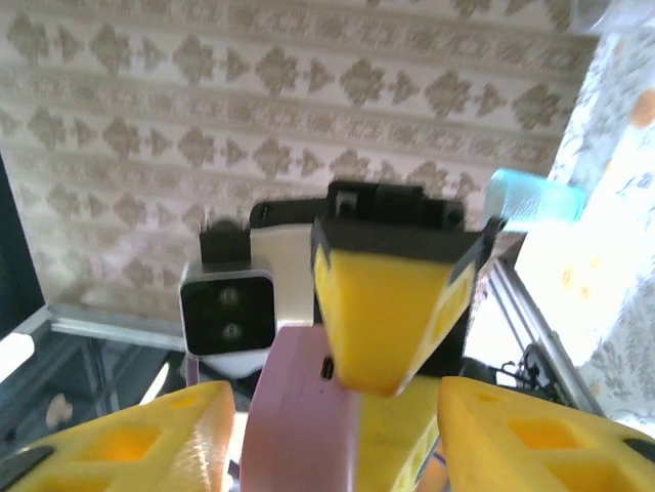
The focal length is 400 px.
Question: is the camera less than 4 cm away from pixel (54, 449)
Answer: No

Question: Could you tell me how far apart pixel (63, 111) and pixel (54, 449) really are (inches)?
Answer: Around 31.9 in

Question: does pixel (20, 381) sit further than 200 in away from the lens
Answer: No

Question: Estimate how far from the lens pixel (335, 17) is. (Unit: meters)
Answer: Around 0.590 m

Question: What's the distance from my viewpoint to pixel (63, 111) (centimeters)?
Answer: Around 69.7 cm

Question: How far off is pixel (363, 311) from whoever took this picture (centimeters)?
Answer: Around 10.2 cm

